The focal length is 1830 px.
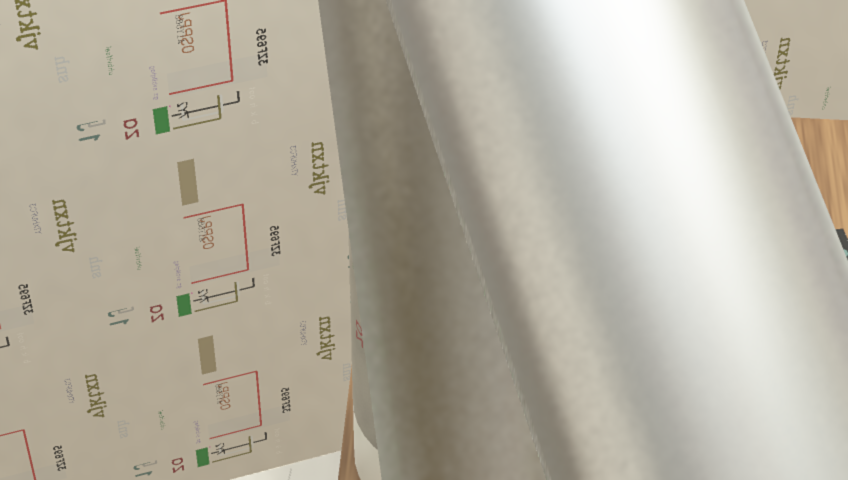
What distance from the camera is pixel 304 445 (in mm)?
1431

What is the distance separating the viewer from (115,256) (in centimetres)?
122.1

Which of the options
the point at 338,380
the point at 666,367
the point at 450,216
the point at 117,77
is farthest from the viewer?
the point at 338,380

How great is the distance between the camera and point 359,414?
0.838 metres

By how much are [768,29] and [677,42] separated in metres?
0.949

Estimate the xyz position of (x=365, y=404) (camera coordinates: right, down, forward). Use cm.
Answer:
(-2.6, 7.4, 82.4)

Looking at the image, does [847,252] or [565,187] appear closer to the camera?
[565,187]

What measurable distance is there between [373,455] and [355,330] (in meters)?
0.074

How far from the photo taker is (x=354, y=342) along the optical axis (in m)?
0.809

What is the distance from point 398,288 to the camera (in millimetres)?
511

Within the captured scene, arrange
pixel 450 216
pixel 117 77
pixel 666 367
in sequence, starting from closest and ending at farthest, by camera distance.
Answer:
pixel 666 367, pixel 450 216, pixel 117 77

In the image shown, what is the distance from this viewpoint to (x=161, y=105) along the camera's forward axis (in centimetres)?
114.4

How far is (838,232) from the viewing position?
2.972 feet

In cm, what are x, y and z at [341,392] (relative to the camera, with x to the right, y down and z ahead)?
(-6.3, 11.7, 140.1)

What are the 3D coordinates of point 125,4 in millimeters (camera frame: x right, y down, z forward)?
(-176, -139, 1081)

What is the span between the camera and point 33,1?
1.058 metres

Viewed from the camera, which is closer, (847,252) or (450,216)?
(450,216)

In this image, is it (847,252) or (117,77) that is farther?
(117,77)

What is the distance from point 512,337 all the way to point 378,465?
1.602 ft

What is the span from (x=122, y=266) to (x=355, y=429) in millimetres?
415

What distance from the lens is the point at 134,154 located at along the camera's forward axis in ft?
3.821

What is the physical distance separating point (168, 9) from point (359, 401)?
1.179 ft

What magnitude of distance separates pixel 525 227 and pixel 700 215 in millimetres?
34
